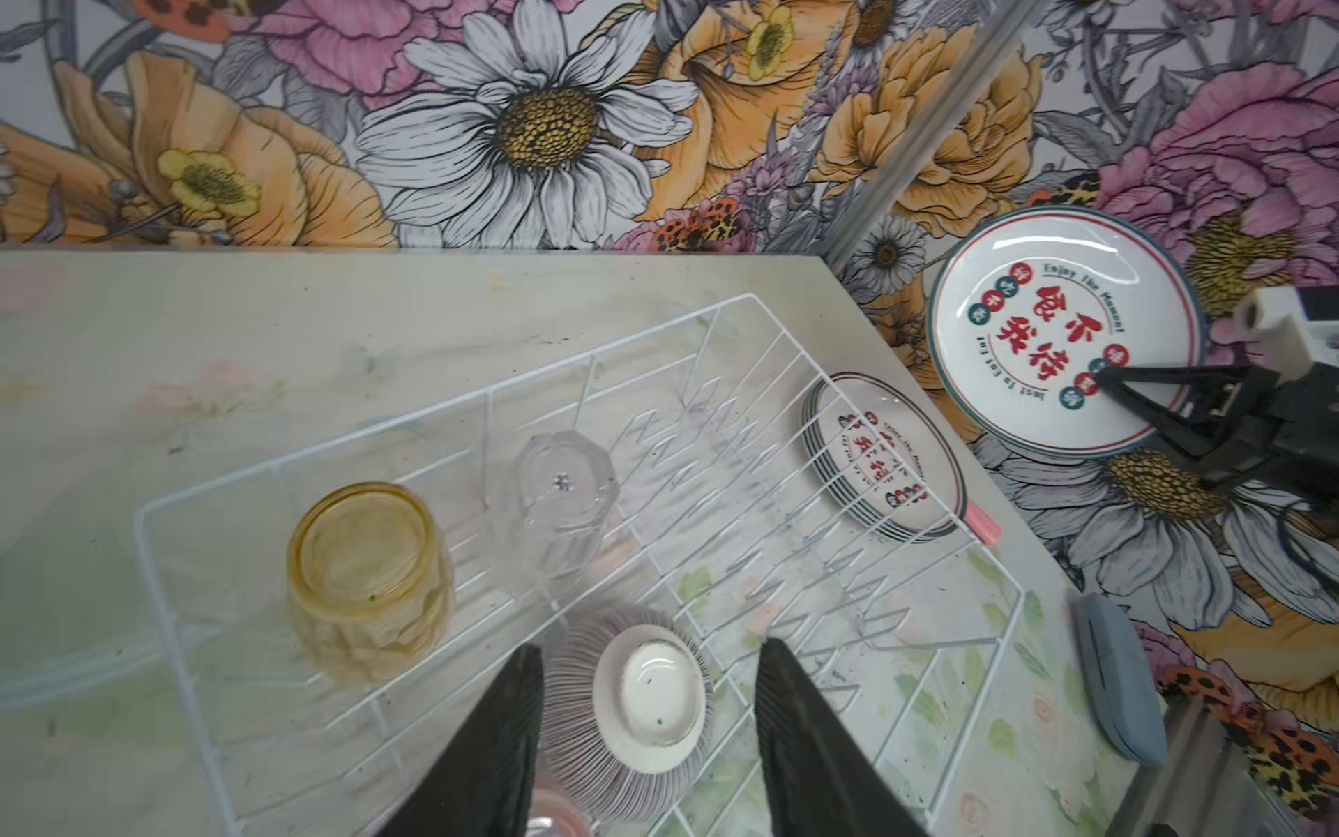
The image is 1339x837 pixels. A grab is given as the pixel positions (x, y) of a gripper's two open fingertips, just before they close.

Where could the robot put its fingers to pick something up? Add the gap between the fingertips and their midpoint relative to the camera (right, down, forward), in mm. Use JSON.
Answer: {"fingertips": [[486, 475], [616, 538]], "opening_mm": 90, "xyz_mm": [-63, 62, 298]}

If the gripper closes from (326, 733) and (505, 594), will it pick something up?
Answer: No

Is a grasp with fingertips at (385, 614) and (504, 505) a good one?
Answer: No

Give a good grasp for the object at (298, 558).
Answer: [[269, 649], [447, 522]]

